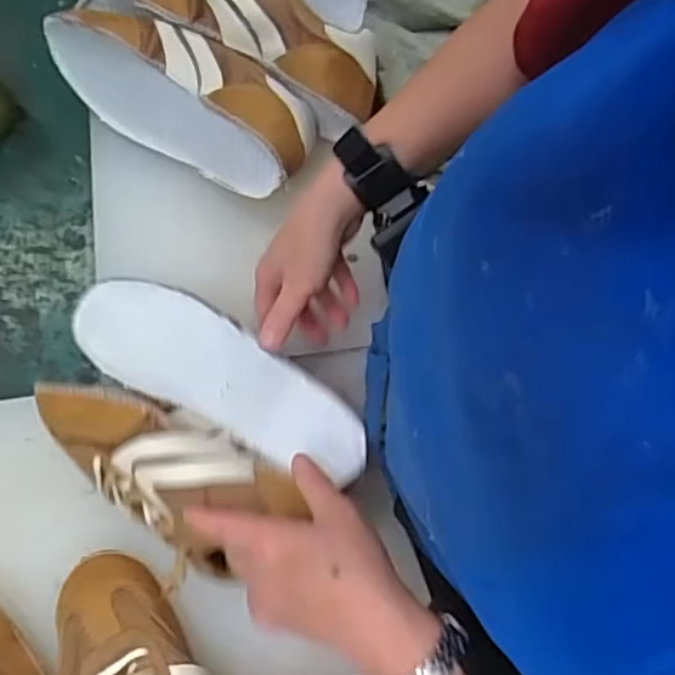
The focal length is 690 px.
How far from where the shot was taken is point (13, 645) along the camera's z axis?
0.469m

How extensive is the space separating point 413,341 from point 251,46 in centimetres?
36.1

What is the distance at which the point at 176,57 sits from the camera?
1.822 ft

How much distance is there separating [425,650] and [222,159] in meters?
0.401

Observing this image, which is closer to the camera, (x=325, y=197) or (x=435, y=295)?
(x=435, y=295)

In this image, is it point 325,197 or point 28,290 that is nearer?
point 325,197

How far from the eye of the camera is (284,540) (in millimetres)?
371

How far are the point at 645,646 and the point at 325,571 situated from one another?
0.196m

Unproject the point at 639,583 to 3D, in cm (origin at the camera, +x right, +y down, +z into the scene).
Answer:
(8.1, 6.6, 18.6)

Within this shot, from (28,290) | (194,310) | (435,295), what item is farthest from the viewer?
(28,290)

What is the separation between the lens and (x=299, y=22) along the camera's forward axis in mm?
544

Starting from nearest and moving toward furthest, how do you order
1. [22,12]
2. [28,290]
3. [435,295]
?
[435,295] → [28,290] → [22,12]

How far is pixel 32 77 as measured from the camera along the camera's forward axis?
2.324 ft

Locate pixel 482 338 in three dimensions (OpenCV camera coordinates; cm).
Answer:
(5.1, 0.0, 24.3)

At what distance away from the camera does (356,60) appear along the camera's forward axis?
1.819ft

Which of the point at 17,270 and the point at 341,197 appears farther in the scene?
the point at 17,270

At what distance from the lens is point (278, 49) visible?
55.0 cm

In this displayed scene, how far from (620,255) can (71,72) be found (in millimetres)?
562

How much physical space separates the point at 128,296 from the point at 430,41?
1.485ft

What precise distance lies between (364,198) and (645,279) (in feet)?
0.938

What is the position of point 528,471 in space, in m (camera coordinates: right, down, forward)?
(0.061, 0.043, 0.219)

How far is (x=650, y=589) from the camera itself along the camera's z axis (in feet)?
0.600

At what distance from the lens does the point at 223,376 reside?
504 mm
